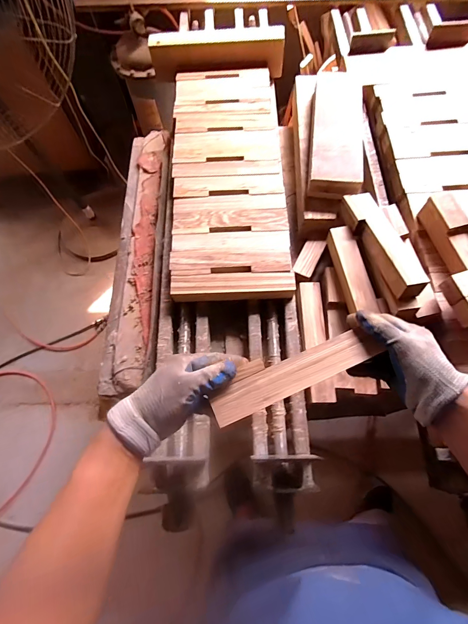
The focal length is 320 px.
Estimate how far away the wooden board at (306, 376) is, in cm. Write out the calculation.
Edges: (212, 411), (372, 337)
True size ≈ 22.2 cm
Size in pixels = √((372 − 212)² + (411 − 337)²) = 176 px
Depth = focal length × true size ÷ size in pixels = 320 × 22.2 ÷ 176 = 40.4 cm
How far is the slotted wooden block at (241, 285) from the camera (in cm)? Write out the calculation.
Edges: (170, 289), (295, 284)
True size ≈ 25.8 cm
Size in pixels = √((295 − 170)² + (289 − 284)²) = 125 px
Depth = focal length × true size ÷ size in pixels = 320 × 25.8 ÷ 125 = 66.0 cm
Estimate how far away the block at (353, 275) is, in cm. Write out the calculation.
Edges: (338, 227), (367, 311)
True size ≈ 18.4 cm
Size in pixels = √((367 − 338)² + (311 − 227)²) = 89 px
Depth = focal length × true size ÷ size in pixels = 320 × 18.4 ÷ 89 = 66.2 cm
